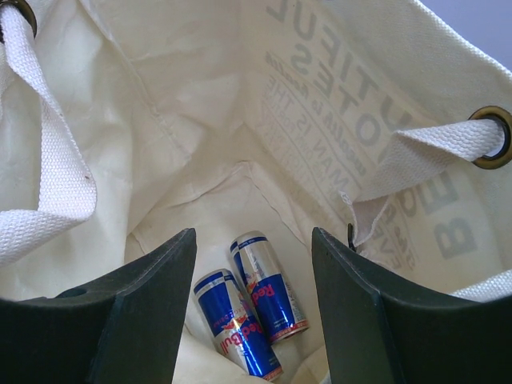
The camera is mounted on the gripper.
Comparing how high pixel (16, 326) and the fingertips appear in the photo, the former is lower.
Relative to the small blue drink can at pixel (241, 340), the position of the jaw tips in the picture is higher.
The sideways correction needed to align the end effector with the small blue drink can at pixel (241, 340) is 15 millimeters to the left.
